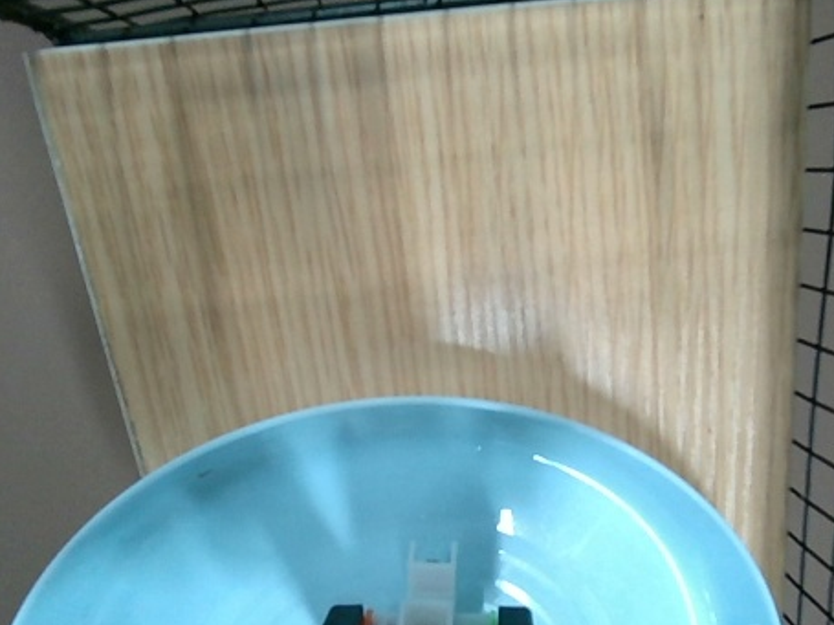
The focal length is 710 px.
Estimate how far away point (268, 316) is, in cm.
15.1
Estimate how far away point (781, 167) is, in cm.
15.7
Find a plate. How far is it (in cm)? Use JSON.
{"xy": [197, 589], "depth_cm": 15.6}
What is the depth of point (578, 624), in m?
0.166
